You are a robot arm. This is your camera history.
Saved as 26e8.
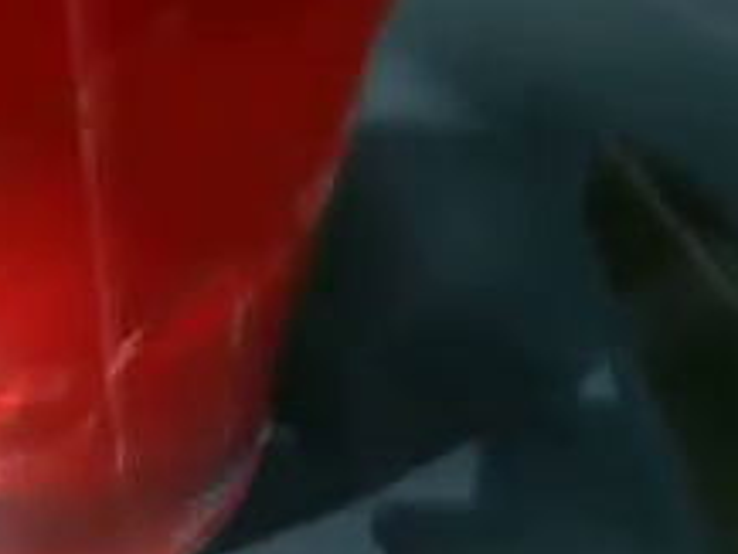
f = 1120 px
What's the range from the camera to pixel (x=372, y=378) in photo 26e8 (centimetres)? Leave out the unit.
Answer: 16.5
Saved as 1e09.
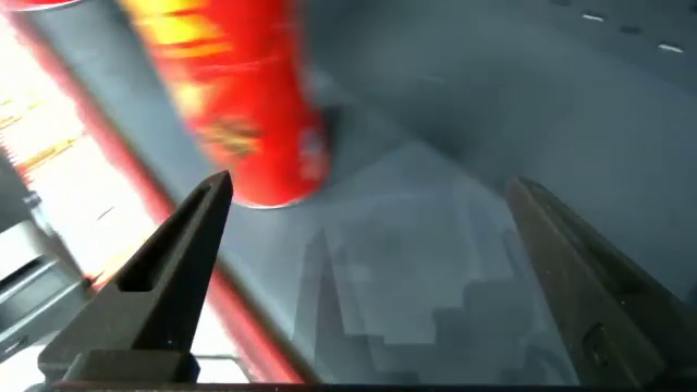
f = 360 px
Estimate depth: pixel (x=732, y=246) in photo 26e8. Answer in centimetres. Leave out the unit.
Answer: 10.9
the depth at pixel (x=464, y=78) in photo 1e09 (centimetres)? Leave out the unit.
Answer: 24.8
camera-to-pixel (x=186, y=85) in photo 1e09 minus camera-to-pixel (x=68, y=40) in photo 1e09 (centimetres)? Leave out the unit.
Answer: -16.2
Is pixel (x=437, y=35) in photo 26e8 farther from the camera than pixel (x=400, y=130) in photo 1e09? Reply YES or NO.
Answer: NO
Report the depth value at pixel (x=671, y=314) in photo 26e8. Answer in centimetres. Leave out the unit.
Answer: 11.3
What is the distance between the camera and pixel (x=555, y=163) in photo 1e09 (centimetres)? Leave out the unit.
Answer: 21.1
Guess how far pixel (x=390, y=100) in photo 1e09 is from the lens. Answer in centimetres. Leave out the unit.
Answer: 24.2
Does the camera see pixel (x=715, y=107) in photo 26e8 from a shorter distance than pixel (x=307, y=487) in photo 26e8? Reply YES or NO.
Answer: NO
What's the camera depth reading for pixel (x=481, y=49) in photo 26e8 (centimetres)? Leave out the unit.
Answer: 19.1
